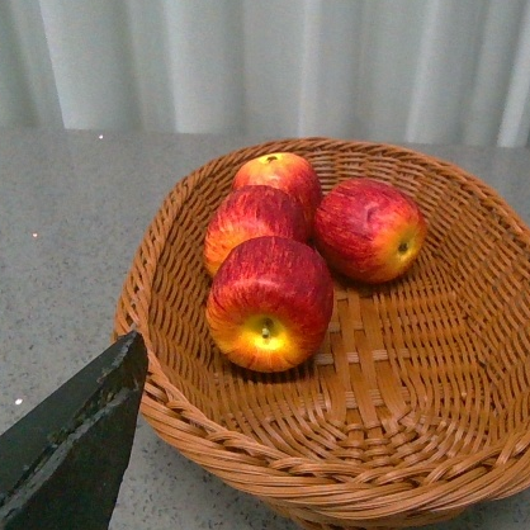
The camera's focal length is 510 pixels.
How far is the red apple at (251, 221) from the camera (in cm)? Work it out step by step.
Real size: about 6.4 cm
Edges: (204, 239), (298, 205)
Size in pixels = sqrt((298 - 204)^2 + (239 - 205)^2) = 100 px
Distance from the camera = focal length * real size / size in pixels = 510 * 6.4 / 100 = 32.6 cm
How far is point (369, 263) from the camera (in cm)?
33.0
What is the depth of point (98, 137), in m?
0.629
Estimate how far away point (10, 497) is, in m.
0.061
